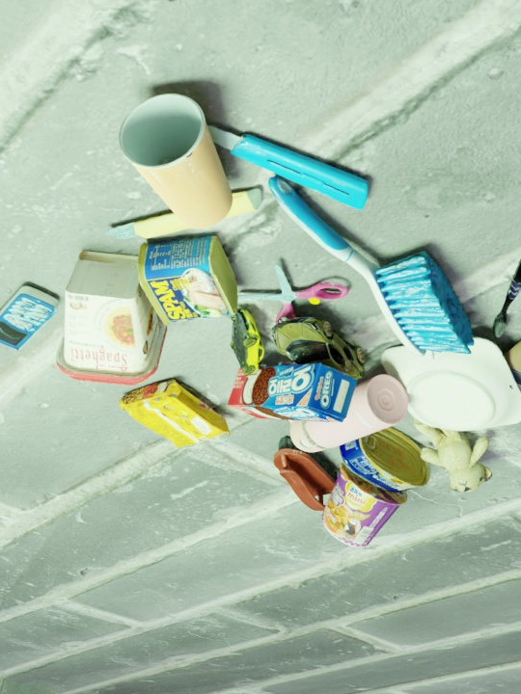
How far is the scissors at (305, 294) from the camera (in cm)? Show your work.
Edges: (238, 300), (349, 284)
True span across the line of sight ~ 12.9 cm
Span in the image = sqrt((349 - 238)**2 + (300 - 284)**2) = 112 px
Focal length ~ 890 px
Depth = focal length * true span / span in the image = 890 * 12.9 / 112 = 102.5 cm
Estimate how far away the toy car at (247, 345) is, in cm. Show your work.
Edges: (236, 311), (256, 372)
True span across the line of sight ~ 7.8 cm
Span in the image = sqrt((256 - 236)**2 + (372 - 311)**2) = 64 px
Depth = focal length * true span / span in the image = 890 * 7.8 / 64 = 108.5 cm
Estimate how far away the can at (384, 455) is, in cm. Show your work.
Edges: (342, 462), (426, 462)
True span across the line of sight ~ 12.0 cm
Span in the image = 426 - 342 = 84 px
Depth = focal length * true span / span in the image = 890 * 12.0 / 84 = 127.1 cm
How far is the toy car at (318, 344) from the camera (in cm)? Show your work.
Edges: (272, 332), (364, 356)
True span across the line of sight ~ 11.6 cm
Span in the image = sqrt((364 - 272)**2 + (356 - 332)**2) = 95 px
Depth = focal length * true span / span in the image = 890 * 11.6 / 95 = 108.7 cm
